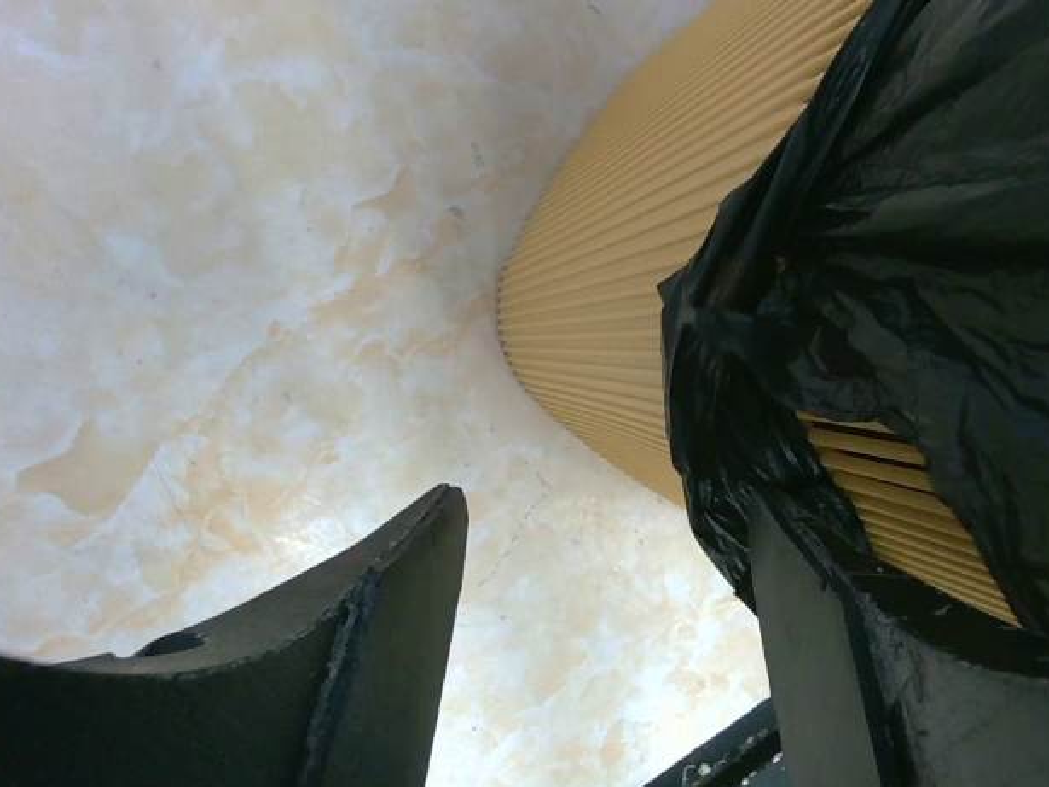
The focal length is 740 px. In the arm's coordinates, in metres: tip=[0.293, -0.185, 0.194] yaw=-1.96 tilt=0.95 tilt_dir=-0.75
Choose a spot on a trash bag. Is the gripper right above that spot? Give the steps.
Trash bag: at (993, 140)
Going straight down, the gripper lands at: (416, 454)
Offset right in the picture ≈ 0.026 m
Offset up in the picture ≈ 0.056 m
Picture right, in the arm's axes = (cos(yaw), sin(yaw)) = (cos(-1.96), sin(-1.96)) = (-0.379, -0.925)
Picture up, in the arm's axes = (-sin(yaw), cos(yaw)) = (0.925, -0.379)
Move = offset right · picture right + offset up · picture up = 0.026 · (-0.379, -0.925) + 0.056 · (0.925, -0.379) = (0.042, -0.045) m
Target = tip + move = (0.293, -0.185) + (0.042, -0.045) = (0.335, -0.230) m
Distance to move = √(0.042² + (-0.045)²) = 0.062 m
Lined up (within 0.02 m)? 0.062 ≥ 0.02, so no
